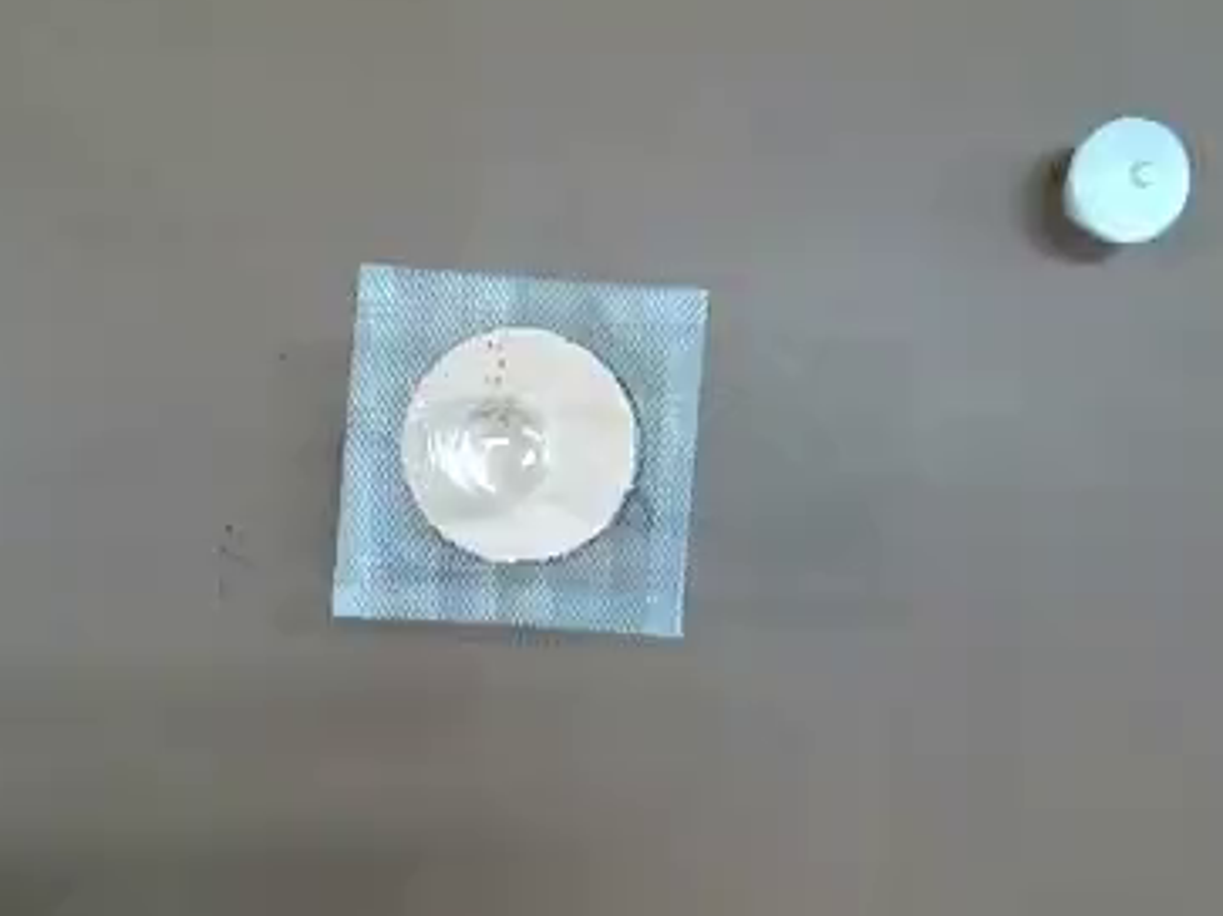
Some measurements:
Query: Across, is the white cap at 1123,190 bigger than 20 mm? (yes/no)
Result: yes
